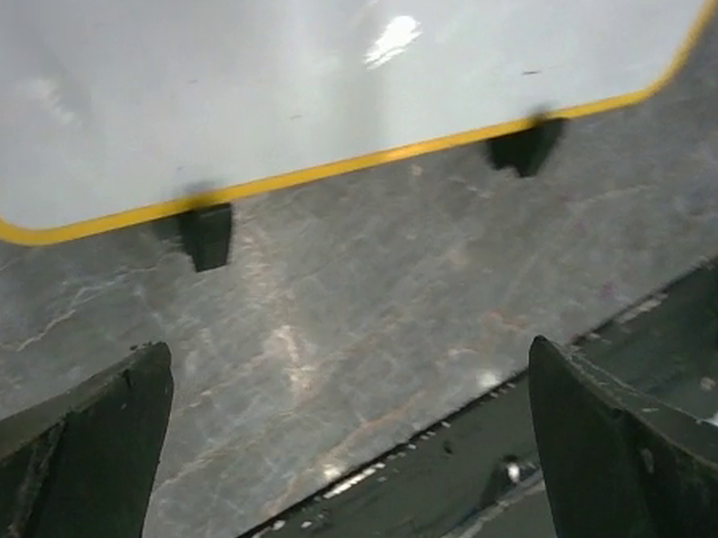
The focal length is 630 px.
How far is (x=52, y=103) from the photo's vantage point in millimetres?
165

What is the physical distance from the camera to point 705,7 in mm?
272

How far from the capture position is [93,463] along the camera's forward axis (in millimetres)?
104

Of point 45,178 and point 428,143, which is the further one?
point 428,143

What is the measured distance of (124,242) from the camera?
0.229 m

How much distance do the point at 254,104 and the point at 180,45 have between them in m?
0.031

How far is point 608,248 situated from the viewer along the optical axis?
353 mm

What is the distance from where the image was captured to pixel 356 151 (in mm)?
233

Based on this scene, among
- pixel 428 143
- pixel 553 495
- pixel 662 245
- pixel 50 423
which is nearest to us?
pixel 50 423

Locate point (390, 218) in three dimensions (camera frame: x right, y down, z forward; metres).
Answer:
(0.014, -0.022, 0.281)

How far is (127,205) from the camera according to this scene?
200 mm

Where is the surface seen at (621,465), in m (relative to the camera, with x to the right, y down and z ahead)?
(0.040, 0.030, 0.095)

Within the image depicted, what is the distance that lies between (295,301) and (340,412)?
0.193 ft

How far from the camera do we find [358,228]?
0.274m

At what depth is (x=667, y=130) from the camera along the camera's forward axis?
35.8 centimetres

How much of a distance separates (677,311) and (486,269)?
0.159 meters

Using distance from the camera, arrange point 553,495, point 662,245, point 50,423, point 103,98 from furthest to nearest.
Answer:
point 662,245
point 103,98
point 553,495
point 50,423

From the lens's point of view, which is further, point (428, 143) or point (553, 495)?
point (428, 143)

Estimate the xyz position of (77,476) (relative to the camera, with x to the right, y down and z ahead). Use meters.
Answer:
(-0.044, 0.033, 0.098)

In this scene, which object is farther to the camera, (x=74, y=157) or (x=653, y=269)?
(x=653, y=269)

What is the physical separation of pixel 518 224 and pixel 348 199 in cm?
9.8

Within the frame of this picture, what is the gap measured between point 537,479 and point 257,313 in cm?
20.0

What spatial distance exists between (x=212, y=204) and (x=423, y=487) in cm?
18.8
